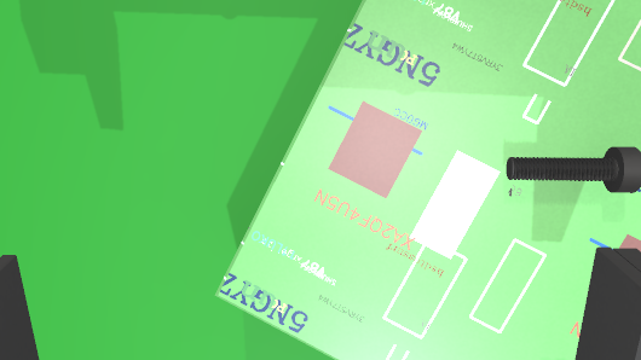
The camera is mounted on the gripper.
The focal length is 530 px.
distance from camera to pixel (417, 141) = 11.8 centimetres
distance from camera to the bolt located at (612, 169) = 10.9 centimetres
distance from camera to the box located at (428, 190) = 11.9 centimetres
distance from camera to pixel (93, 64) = 15.1 centimetres
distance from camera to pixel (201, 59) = 14.8 centimetres
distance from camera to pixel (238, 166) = 15.1 centimetres
